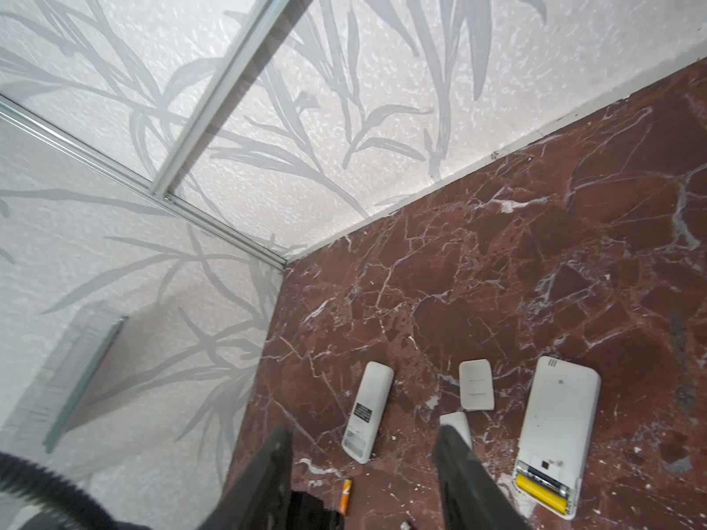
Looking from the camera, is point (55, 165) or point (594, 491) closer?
point (594, 491)

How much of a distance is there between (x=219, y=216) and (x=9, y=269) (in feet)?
1.382

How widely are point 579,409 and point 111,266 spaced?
906 millimetres

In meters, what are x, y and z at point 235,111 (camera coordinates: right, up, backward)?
(-0.226, 0.275, -0.578)

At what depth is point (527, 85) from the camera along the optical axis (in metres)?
0.450

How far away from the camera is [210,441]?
2.512 feet

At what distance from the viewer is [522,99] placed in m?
0.467

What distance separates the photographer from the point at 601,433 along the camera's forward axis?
276 millimetres

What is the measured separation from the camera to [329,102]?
1.740 feet

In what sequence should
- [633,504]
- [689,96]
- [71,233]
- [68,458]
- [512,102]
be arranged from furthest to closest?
[71,233]
[68,458]
[512,102]
[689,96]
[633,504]

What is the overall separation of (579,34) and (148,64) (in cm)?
67.0

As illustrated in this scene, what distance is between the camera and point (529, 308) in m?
0.369

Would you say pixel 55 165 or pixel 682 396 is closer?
pixel 682 396

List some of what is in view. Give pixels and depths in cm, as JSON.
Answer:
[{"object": "yellow battery", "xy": [543, 493], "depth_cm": 27.9}, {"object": "orange battery", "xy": [346, 499], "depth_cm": 43.9}, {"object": "counter", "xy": [590, 230], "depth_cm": 35.6}, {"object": "black label", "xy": [362, 411], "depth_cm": 46.8}]

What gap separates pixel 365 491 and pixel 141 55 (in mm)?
749

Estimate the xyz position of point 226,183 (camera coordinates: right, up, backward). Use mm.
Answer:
(-316, 190, -751)

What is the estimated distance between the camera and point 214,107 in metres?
0.526

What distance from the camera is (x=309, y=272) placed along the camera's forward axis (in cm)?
82.2
